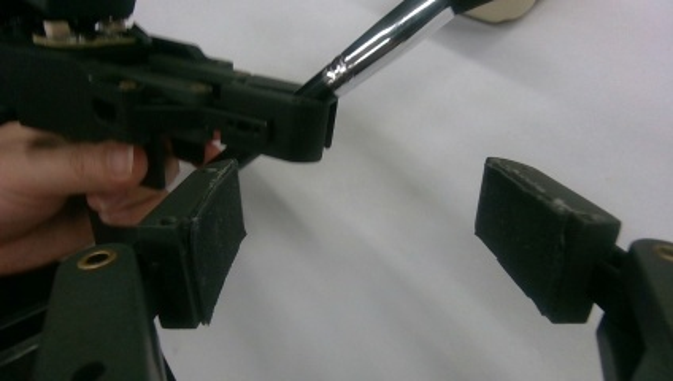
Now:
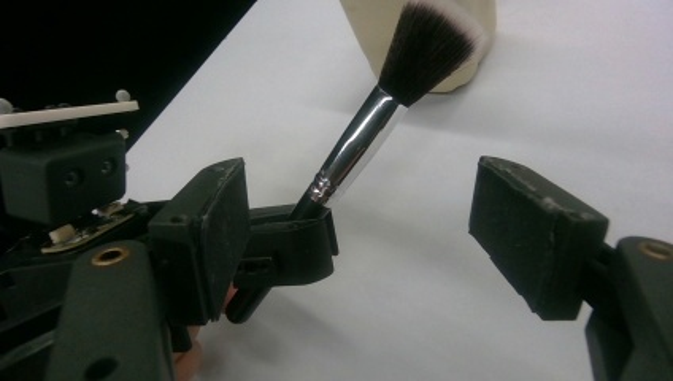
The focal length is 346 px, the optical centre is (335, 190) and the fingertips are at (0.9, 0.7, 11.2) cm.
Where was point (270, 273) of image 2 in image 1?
[260, 139]
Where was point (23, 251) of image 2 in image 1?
[12, 33]
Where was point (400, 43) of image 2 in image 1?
out of view
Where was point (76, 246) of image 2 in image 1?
[71, 48]
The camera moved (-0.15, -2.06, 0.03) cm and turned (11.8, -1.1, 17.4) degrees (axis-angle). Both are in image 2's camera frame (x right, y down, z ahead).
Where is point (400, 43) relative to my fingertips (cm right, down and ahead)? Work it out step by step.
In image 1: out of view, so can't triangulate
Estimated depth ≈ 11.1 cm
Right of the camera = (x − centre x) × depth / focal length = (400 − 335) × 11.1 / 346 = 2.1 cm
Down from the camera = (y − centre y) × depth / focal length = (43 − 190) × 11.1 / 346 = -4.7 cm
From the fingertips = (right, down, depth) − fingertips = (2.1, -4.7, 11.1) − (0.9, 0.7, 11.2) = (1.2, -5.4, -0.1) cm
Between the fingers? no
